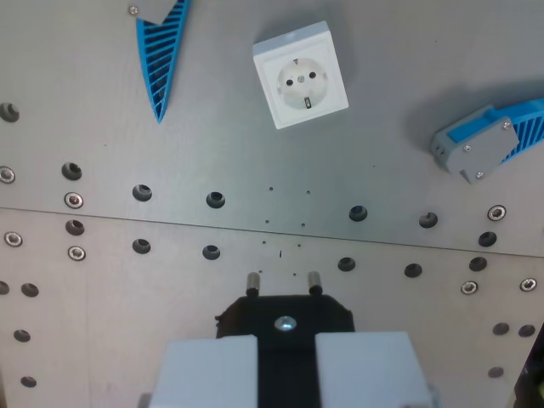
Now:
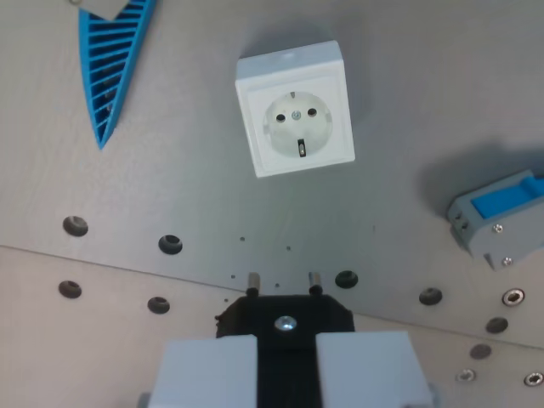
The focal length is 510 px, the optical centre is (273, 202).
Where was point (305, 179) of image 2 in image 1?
[315, 133]
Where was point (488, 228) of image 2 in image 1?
[459, 149]
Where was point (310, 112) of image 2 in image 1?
[311, 75]
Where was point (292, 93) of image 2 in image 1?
[296, 60]
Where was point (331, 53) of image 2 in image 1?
[321, 27]
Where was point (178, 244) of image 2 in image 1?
[222, 199]
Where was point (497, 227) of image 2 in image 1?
[466, 147]
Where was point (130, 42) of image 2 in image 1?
[174, 39]
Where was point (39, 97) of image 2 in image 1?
[108, 92]
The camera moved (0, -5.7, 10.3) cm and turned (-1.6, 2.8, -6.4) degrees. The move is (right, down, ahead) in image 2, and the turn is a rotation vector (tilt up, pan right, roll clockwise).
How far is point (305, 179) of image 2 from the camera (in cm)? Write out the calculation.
Match in image 1: (315, 133)
Lens distortion: small
Corrected for the turn = (315, 133) rotated by (1.6, -2.8, 6.4) degrees = (298, 122)
Parallax in y = 122 − 179 = -57 px
Pixels from centre = 122 − 202 = -80 px
Depth = (focal length × move down − pixels from centre × move ahead) ÷ parallax = (510 × (-5.7) − (-80) × 10.3) ÷ (-57) = (-2907 − (-824)) ÷ (-57) = -2083 ÷ (-57) = 36.5 cm
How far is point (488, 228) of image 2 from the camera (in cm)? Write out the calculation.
Match in image 1: (459, 149)
Lens distortion: small
Corrected for the turn = (459, 149) rotated by (1.6, -2.8, 6.4) degrees = (437, 155)
Parallax in y = 155 − 228 = -73 px
Pixels from centre = 155 − 202 = -47 px
Depth = (focal length × move down − pixels from centre × move ahead) ÷ parallax = (510 × (-5.7) − (-47) × 10.3) ÷ (-73) = (-2907 − (-484.1)) ÷ (-73) = -2422.9 ÷ (-73) = 33.2 cm
